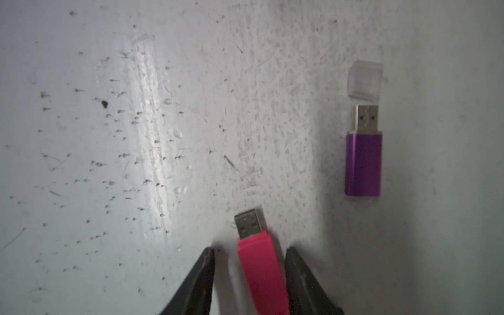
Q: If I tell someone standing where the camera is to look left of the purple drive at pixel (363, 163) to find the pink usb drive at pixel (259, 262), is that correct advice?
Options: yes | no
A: yes
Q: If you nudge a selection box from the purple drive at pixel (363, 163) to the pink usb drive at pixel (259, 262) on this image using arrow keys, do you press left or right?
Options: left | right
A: left
